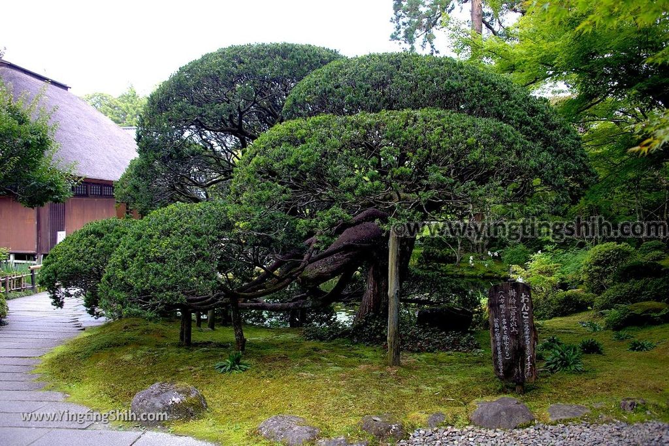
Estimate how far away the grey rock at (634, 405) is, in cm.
517.6
